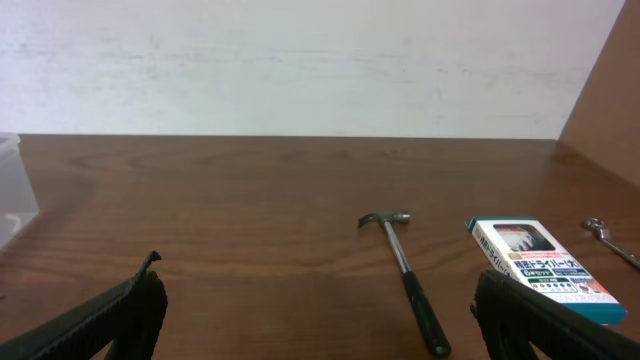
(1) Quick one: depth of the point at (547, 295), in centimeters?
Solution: The camera is 28.6 cm from the point at (547, 295).
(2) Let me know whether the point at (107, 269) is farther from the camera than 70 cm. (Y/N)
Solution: N
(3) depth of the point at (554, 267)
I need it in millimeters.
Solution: 314 mm from the camera.
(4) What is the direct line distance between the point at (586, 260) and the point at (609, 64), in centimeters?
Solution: It comes to 40.9 cm.
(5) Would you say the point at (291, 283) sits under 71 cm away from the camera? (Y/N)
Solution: Y
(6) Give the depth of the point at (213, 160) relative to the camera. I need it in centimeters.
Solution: It's roughly 52.0 cm from the lens.
